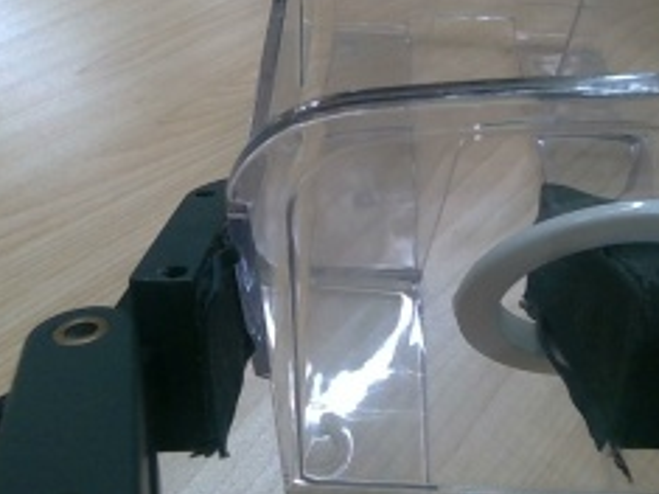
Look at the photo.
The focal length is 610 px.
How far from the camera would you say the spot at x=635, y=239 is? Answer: approx. 8.4 cm
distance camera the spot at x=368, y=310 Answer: approx. 21.1 cm
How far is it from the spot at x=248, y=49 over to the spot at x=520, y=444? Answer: approx. 22.2 cm
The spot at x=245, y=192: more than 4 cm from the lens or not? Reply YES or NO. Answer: YES
